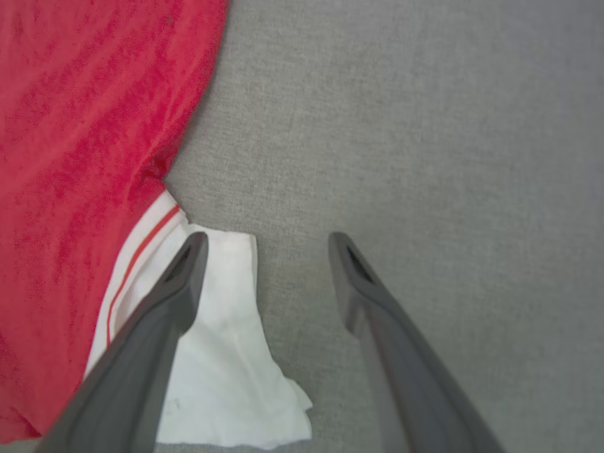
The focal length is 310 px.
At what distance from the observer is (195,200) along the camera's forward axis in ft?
0.558

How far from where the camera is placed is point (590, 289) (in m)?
0.179

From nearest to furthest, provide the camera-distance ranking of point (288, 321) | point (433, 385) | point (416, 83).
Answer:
point (433, 385), point (288, 321), point (416, 83)

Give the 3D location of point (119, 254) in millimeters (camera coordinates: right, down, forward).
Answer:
(-101, 16, 159)

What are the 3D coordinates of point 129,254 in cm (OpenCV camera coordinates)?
(-9.4, 1.5, 15.7)

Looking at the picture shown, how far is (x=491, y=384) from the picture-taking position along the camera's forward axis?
0.169 m

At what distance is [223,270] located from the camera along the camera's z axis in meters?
0.161

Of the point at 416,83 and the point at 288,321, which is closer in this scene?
the point at 288,321

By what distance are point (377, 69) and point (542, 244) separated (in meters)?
0.136

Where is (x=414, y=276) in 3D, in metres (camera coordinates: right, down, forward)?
(0.060, 0.027, 0.174)

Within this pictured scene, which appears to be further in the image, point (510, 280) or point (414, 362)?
point (510, 280)

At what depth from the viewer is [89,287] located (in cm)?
16.2

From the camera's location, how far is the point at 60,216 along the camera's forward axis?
0.541ft

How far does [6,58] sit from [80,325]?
188mm

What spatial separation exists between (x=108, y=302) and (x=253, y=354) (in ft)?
0.277

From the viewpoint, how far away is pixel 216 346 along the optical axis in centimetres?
15.6

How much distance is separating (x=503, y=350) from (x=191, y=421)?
0.548 ft

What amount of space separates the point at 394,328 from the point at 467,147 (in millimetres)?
148

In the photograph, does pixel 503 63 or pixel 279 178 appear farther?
pixel 503 63

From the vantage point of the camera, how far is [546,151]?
189 mm

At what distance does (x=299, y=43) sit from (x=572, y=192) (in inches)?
7.10

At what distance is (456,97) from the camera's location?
189 millimetres

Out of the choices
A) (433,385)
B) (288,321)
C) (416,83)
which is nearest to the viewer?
(433,385)
